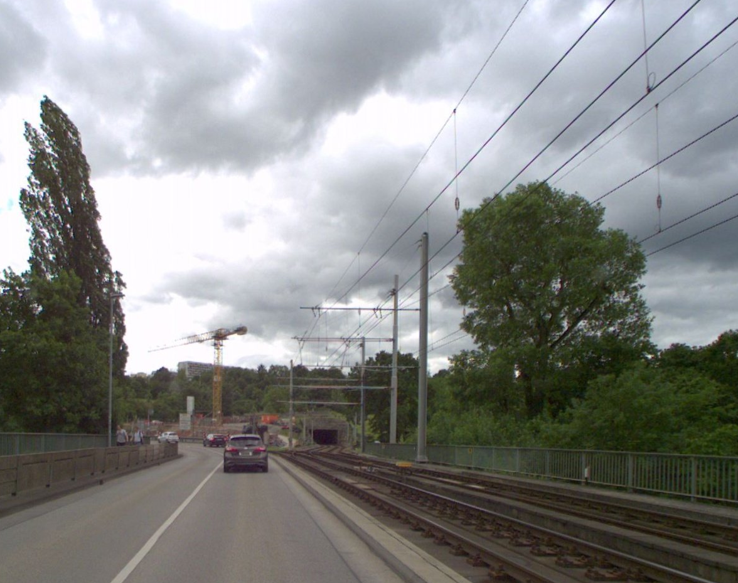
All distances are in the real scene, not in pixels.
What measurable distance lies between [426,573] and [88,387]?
95.9ft

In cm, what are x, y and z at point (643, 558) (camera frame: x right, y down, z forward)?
(335, 329, 792)

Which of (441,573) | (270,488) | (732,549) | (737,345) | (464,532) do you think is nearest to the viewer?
(441,573)

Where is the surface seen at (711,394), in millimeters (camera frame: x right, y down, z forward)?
(21498, 7027, 44428)

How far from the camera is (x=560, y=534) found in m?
8.71

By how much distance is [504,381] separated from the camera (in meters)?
60.8

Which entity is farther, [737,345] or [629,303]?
[629,303]

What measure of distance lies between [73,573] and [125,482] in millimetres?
12161

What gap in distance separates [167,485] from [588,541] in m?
11.4

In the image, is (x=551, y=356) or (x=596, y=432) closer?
(x=596, y=432)

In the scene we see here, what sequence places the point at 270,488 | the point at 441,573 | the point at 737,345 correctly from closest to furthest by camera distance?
the point at 441,573, the point at 270,488, the point at 737,345

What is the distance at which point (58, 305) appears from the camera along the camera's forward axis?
2960 centimetres

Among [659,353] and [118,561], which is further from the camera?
[659,353]

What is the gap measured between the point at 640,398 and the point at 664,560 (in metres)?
34.4

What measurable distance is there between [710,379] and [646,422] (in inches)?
360

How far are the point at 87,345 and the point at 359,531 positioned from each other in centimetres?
2567

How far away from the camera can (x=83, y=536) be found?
25.1 feet

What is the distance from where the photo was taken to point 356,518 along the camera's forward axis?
9.37 meters

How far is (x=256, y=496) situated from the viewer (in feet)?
44.4

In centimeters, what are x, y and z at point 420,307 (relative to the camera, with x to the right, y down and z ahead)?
(238, 92, 3340)

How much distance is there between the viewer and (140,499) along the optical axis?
12.3 metres

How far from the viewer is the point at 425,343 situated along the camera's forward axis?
3318 cm

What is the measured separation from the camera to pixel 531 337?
58.2 m
